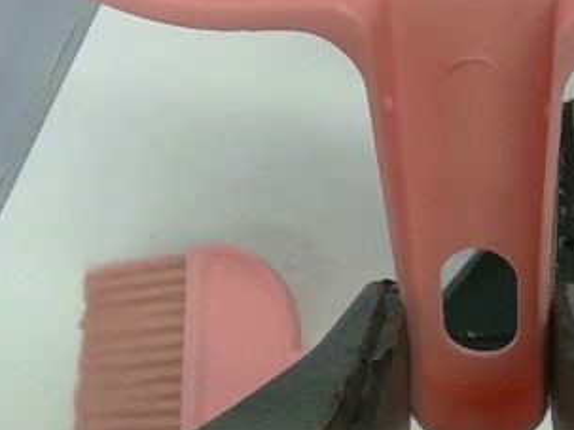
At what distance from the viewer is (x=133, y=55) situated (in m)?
0.530

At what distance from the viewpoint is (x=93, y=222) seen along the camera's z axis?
0.489 meters

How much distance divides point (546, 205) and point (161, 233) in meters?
0.377

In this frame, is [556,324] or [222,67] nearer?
[556,324]

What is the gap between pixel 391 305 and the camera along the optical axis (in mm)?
127

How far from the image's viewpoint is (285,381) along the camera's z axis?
3.93 inches

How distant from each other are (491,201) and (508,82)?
0.017 m

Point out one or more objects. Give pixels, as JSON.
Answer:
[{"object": "brush", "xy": [182, 345]}]

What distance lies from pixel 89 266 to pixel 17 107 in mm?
124

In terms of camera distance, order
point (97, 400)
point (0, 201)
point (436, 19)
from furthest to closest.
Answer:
point (0, 201), point (97, 400), point (436, 19)

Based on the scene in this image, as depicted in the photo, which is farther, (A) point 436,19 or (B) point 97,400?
(B) point 97,400

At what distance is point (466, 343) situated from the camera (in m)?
0.125

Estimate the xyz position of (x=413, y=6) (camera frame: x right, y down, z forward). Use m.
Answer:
(0.016, -0.026, 0.103)

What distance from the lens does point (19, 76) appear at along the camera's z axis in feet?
1.799

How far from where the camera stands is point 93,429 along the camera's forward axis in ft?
1.402

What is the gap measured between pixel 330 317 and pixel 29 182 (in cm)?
19.8

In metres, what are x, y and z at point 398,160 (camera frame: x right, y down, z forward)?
(0.015, -0.008, 0.113)

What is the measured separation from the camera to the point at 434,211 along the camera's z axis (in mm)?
114
